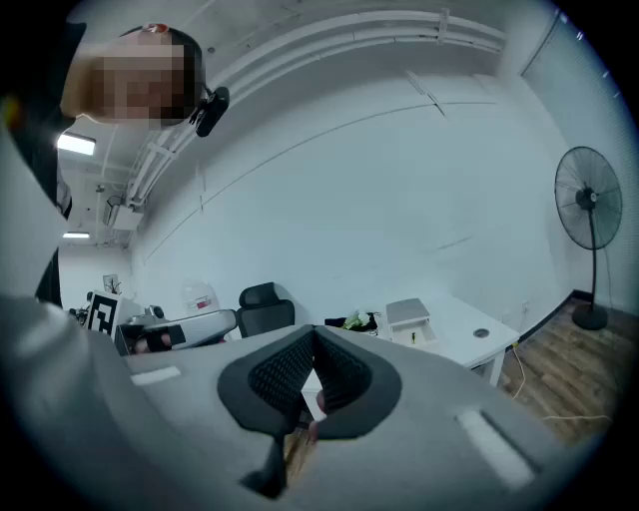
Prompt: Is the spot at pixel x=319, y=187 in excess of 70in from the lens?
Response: no

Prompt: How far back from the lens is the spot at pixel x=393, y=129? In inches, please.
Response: Approximately 34.6in.

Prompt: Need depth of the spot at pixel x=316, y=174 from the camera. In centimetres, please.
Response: I'd estimate 105.5cm.

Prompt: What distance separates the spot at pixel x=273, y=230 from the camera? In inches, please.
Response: 45.7in, roughly.

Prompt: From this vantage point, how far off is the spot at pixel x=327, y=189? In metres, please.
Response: 1.033m from the camera.

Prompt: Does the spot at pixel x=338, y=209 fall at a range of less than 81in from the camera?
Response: yes

